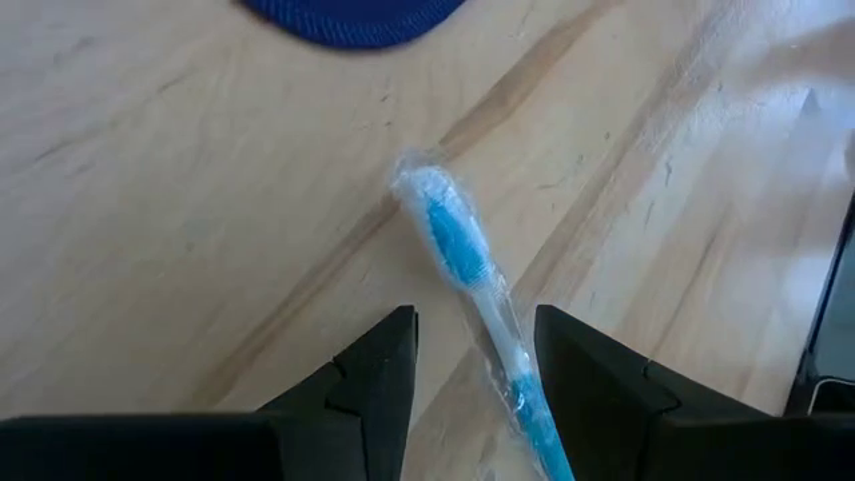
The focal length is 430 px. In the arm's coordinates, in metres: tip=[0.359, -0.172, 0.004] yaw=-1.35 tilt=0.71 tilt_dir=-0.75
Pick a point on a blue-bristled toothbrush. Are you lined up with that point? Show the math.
Blue-bristled toothbrush: pixel (429, 194)
Spot straight below the gripper: (454, 317)
Offset right in the image ≈ -0.008 m
Offset up in the image ≈ 0.032 m
Image right, in the arm's axes = (cos(yaw), sin(yaw)) = (cos(-1.35), sin(-1.35)) = (0.219, -0.976)
Image up, in the arm's axes = (-sin(yaw), cos(yaw)) = (0.976, 0.219)
Move = offset right × image right + offset up × image up = -0.008 × (0.219, -0.976) + 0.032 × (0.976, 0.219) = (0.029, 0.015) m
Target = tip + move = (0.359, -0.172) + (0.029, 0.015) = (0.388, -0.157) m
Distance to move = √(0.029² + 0.015²) = 0.033 m
Lined up (within 0.02 m)? 0.033 ≥ 0.02, so no
